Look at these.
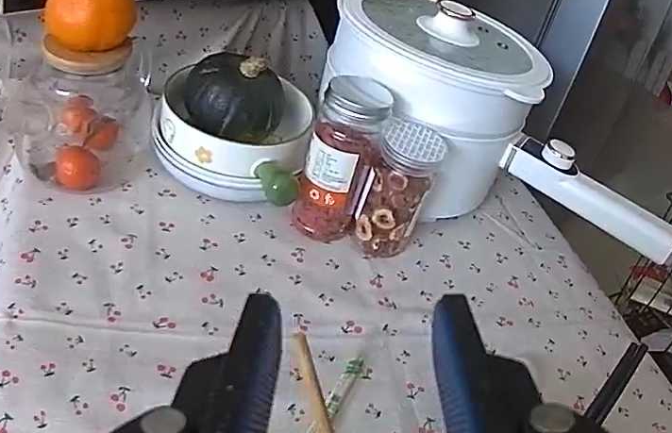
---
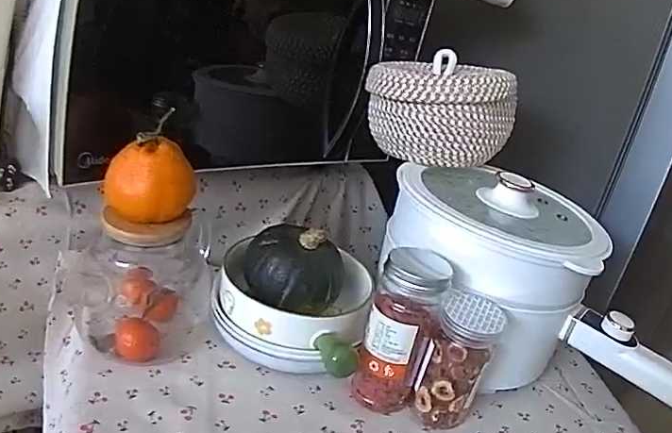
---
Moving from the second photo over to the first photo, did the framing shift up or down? down
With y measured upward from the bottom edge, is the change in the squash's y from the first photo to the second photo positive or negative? negative
